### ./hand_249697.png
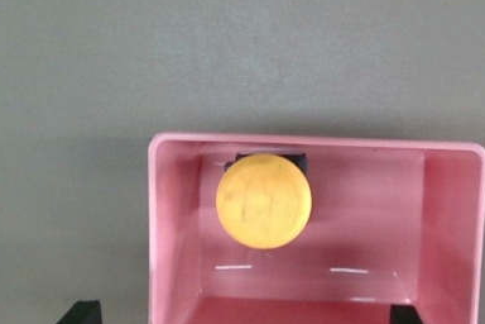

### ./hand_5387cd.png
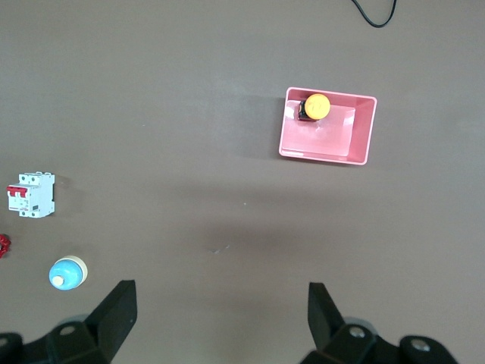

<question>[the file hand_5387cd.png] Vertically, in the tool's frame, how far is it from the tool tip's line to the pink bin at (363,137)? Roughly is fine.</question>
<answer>Looking through the wrist camera, the vertical separation between the gripper's forward line and the pink bin at (363,137) is 10cm up.</answer>
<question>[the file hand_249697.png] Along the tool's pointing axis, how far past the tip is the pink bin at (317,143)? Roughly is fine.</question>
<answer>Counting only the direction the gripper points, the pink bin at (317,143) is ahead of the jaw tips by 5cm.</answer>
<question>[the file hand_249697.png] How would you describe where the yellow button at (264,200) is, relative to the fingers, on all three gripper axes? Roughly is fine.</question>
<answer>For the tool tip to get to the yellow button at (264,200), move it 0cm to the right, 3cm up and 4cm forward.</answer>
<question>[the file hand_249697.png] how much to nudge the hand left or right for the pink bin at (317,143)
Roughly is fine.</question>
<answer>The side-to-side move that centers the gripper on the pink bin at (317,143) is 3cm to the right.</answer>
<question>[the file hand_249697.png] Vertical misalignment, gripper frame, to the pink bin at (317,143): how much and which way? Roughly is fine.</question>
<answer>In the gripper's frame, the pink bin at (317,143) sits relative to its pointing line, up or down, at 5cm up.</answer>
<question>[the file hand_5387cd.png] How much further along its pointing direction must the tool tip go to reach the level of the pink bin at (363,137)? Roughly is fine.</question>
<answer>The axial distance from the jaws to the pink bin at (363,137) is 34cm.</answer>
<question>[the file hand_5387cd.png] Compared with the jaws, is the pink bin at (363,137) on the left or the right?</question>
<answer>For alignment with the pink bin at (363,137), the direction of travel is right.</answer>
